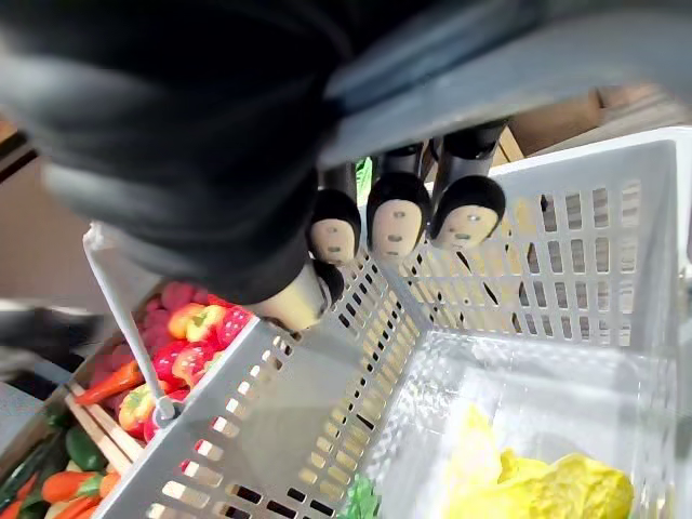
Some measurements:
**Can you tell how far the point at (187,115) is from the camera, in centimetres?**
4.6 cm.

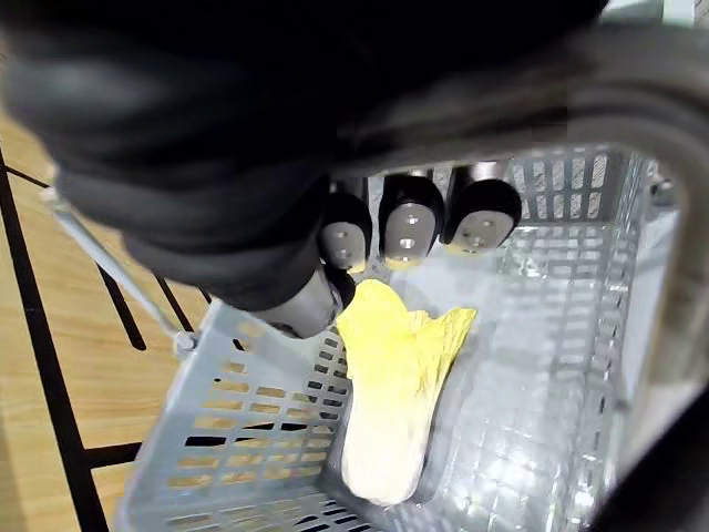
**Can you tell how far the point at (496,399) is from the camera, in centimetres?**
28.2 cm.

